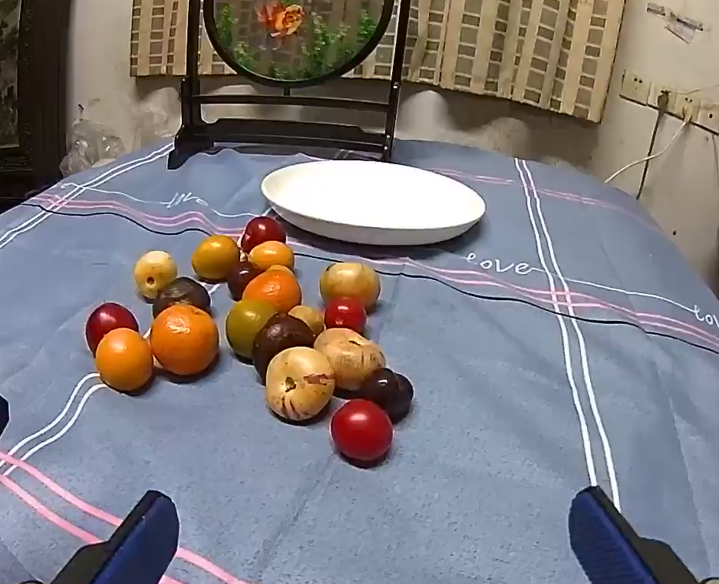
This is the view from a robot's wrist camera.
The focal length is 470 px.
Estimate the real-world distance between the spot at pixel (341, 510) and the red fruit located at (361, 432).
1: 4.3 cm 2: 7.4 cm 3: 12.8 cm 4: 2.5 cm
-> 1: 4.3 cm
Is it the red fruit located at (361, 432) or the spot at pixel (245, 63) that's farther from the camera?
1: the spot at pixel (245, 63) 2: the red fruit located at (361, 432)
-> 1: the spot at pixel (245, 63)
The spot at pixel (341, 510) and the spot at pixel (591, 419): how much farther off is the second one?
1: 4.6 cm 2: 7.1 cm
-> 2: 7.1 cm
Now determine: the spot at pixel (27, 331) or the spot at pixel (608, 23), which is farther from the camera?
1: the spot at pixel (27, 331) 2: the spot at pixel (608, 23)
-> 2: the spot at pixel (608, 23)
